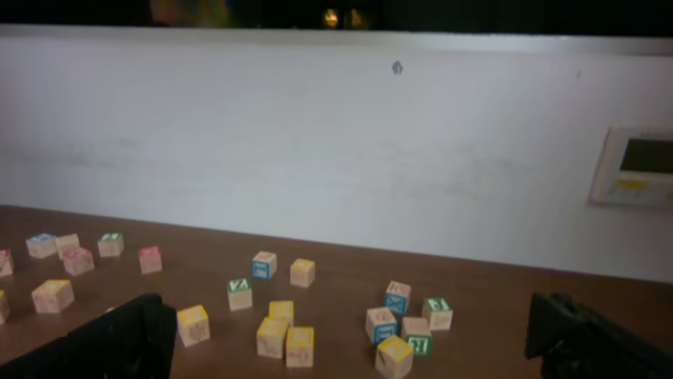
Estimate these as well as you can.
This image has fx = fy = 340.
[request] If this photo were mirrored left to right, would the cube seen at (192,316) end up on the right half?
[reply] yes
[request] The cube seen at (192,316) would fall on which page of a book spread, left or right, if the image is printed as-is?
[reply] left
